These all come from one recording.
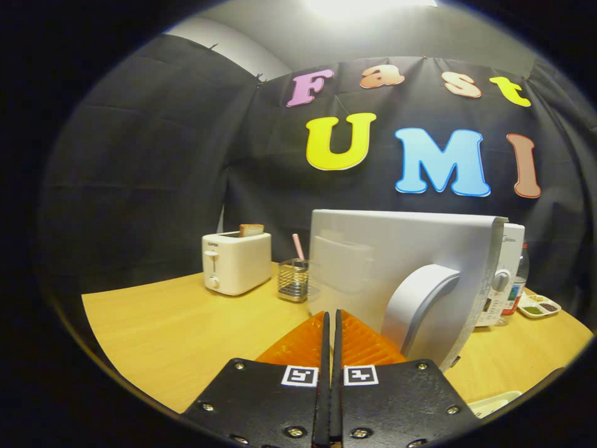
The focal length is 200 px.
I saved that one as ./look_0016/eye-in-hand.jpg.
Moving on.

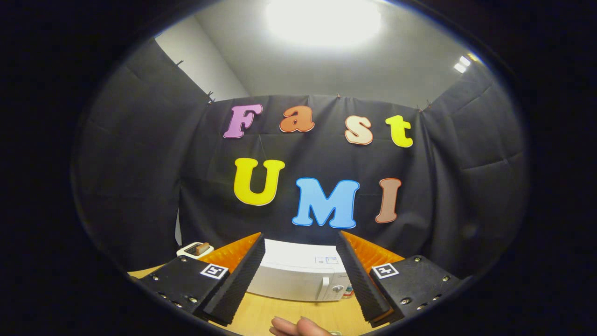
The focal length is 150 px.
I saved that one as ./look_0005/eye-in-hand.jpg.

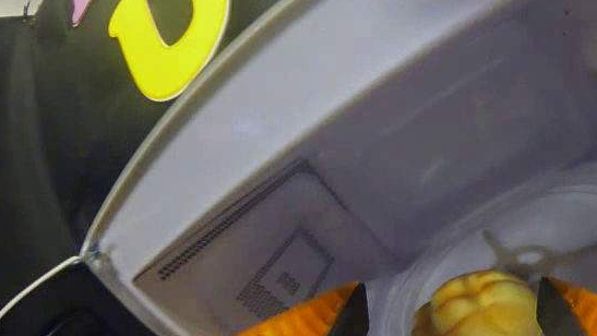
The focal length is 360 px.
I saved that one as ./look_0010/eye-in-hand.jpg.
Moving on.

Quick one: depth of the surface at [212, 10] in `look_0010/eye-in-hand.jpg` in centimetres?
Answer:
It's roughly 47.1 cm from the lens.
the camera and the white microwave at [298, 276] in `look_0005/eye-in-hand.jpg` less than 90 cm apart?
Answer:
yes
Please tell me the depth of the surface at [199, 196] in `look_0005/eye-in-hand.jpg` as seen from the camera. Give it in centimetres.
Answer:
It's roughly 80.2 cm from the lens.
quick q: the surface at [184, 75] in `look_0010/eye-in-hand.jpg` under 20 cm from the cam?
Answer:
no
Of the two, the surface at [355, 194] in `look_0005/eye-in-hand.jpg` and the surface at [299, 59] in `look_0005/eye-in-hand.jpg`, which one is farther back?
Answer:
The surface at [299, 59] in `look_0005/eye-in-hand.jpg`.
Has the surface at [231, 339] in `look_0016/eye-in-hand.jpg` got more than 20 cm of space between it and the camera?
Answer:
yes
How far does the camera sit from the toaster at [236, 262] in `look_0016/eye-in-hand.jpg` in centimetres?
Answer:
I'd say 45.6 cm.
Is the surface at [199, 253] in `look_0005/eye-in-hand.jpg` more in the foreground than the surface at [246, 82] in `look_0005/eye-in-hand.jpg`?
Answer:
yes
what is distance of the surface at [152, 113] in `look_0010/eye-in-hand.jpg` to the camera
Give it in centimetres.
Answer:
Close to 57.9 cm.
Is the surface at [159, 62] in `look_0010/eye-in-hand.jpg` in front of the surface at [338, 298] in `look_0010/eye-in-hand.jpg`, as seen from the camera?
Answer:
no
